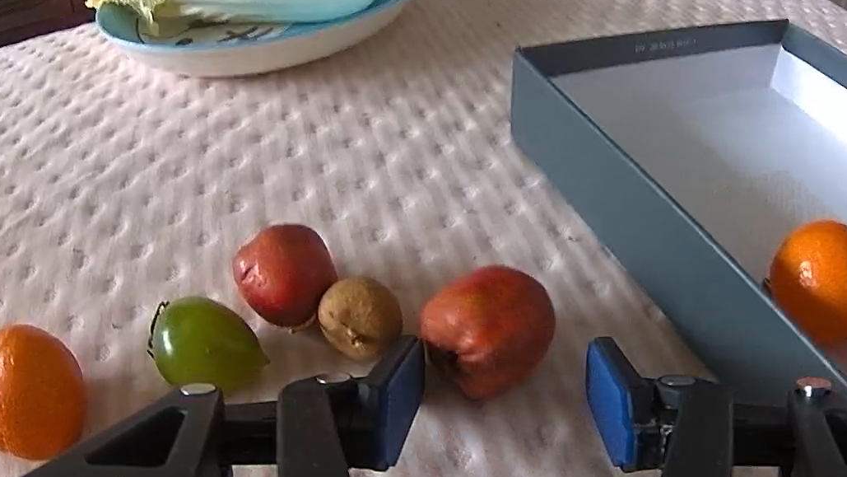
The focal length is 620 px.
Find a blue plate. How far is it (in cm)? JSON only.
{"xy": [261, 44], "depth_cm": 27.1}
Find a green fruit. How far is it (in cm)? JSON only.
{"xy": [203, 341], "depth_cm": 14.5}
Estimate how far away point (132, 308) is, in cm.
17.5
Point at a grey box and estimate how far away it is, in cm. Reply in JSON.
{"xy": [565, 119], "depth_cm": 21.7}
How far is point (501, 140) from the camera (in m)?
0.267
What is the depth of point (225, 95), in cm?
28.0
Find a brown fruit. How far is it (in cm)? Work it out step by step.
Position in the image: (359, 317)
Endpoints: (333, 347), (386, 287)
Span in pixels = √((386 - 333)² + (347 - 287)²) = 80 px
True span ≈ 2.2 cm
Distance from the camera = focal length × true span / span in pixels = 620 × 2.2 / 80 = 17.1 cm
